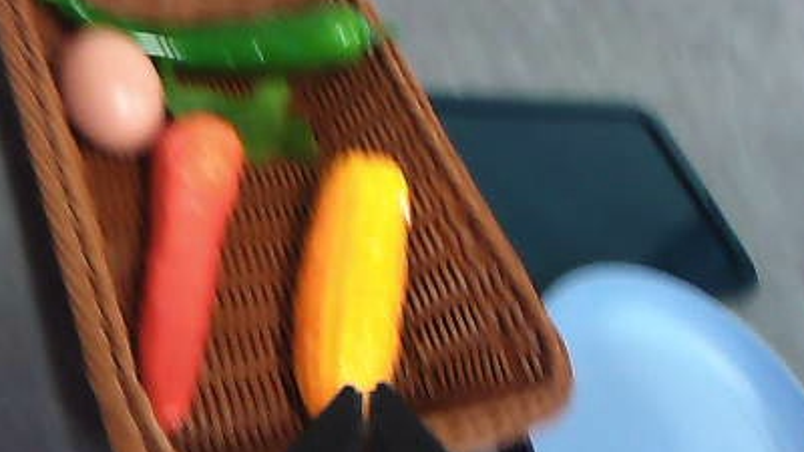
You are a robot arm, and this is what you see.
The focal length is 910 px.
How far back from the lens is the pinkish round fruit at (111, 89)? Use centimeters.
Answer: 39.3 centimeters.
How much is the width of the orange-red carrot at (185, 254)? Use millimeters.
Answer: 30 millimeters.
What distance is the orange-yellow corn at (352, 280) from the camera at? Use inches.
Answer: 14.9 inches.
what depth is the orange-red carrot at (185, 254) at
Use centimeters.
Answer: 36.6 centimeters.
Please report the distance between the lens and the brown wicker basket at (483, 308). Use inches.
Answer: 16.2 inches.
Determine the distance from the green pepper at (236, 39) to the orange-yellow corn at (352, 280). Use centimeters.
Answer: 14.9 centimeters.
